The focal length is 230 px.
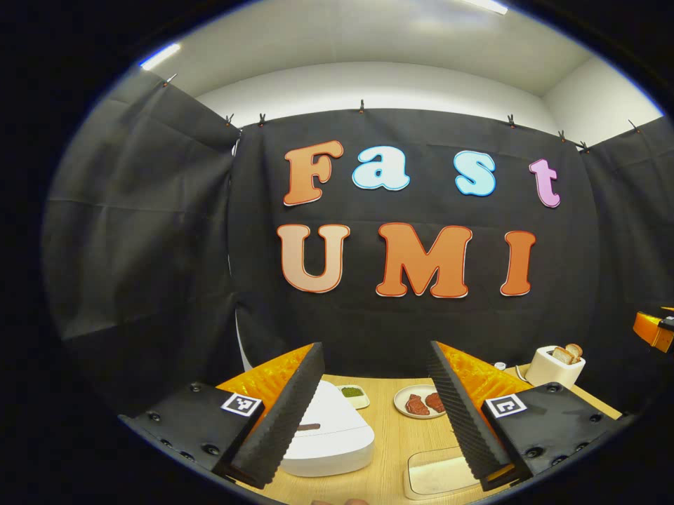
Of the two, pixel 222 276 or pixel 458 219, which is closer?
pixel 458 219

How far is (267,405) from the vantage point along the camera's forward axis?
71mm

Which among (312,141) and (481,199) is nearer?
(481,199)

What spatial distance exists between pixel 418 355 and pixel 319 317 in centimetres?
45.1

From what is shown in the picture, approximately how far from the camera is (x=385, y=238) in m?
0.819

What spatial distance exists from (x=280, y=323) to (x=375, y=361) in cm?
46.5

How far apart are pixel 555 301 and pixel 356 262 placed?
3.067 ft

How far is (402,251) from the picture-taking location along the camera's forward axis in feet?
2.622

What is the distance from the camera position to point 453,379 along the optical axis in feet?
0.270

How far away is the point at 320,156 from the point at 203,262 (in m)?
0.728

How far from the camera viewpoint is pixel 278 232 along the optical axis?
3.116 ft

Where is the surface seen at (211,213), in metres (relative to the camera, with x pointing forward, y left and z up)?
(0.902, 0.582, 0.198)

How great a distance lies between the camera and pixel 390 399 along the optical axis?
58.5cm

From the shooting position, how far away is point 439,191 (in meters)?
0.772

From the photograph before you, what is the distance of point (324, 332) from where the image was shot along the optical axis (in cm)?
89.9

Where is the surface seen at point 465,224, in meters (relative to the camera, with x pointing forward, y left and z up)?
(0.744, -0.481, 0.126)

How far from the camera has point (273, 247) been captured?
0.975 m

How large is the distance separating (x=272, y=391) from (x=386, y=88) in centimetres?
136.3

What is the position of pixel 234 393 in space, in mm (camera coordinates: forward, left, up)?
(70, 47, -66)

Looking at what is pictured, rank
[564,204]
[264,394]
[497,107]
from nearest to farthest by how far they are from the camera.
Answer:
[264,394]
[564,204]
[497,107]

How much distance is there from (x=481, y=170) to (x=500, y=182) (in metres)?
0.102

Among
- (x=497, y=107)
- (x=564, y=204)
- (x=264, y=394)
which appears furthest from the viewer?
(x=497, y=107)
